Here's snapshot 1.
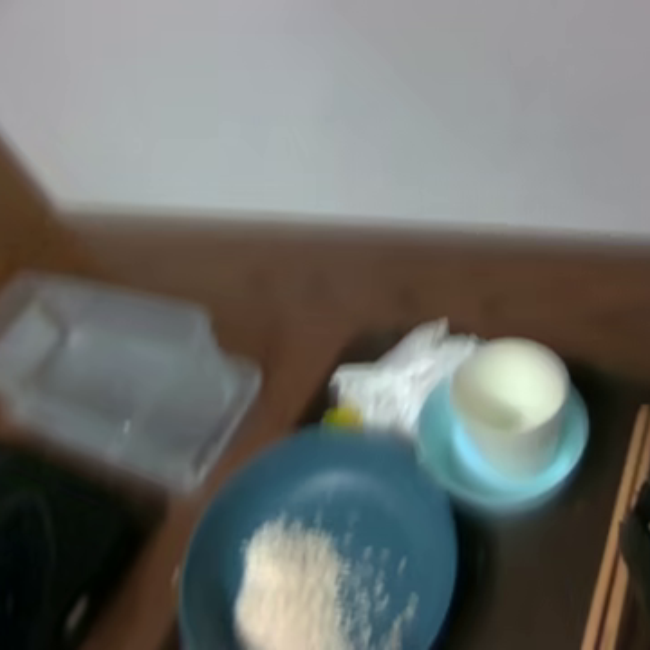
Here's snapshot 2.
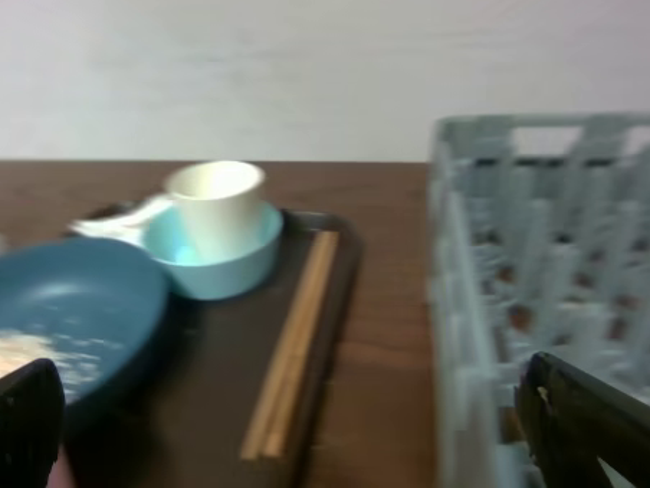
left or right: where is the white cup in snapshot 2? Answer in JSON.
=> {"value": "left"}
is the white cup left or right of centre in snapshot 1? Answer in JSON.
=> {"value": "right"}
